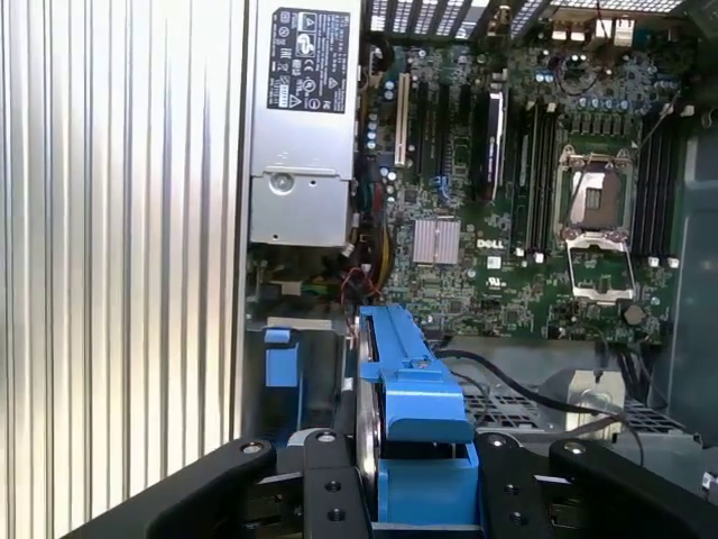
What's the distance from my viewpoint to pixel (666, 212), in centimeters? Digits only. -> 43.7
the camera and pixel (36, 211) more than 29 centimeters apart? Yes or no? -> Yes.
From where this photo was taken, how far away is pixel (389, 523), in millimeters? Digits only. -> 87
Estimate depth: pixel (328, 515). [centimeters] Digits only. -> 7.4
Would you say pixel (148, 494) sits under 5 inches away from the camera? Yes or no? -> Yes.
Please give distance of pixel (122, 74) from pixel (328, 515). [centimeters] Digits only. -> 50.2
